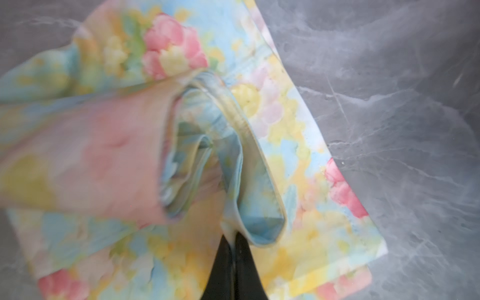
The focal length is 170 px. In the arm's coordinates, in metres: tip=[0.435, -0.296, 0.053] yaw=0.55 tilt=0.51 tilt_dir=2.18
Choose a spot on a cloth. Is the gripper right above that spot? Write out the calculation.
Cloth: at (102, 256)
Where the gripper would land: (233, 220)
Offset right in the image ≈ -0.099 m
Offset up in the image ≈ -0.025 m
Image right, in the arm's axes = (cos(yaw), sin(yaw)) = (cos(0.55), sin(0.55)) = (0.853, 0.523)
Image up, in the arm's axes = (-sin(yaw), cos(yaw)) = (-0.523, 0.853)
Move = offset right × image right + offset up × image up = -0.099 × (0.853, 0.523) + (-0.025) × (-0.523, 0.853) = (-0.071, -0.073) m
Target = tip + move = (0.435, -0.296) + (-0.071, -0.073) = (0.364, -0.369) m
Distance to move = √((-0.071)² + (-0.073)²) = 0.102 m
Lined up (within 0.02 m)? 0.102 ≥ 0.02, so no
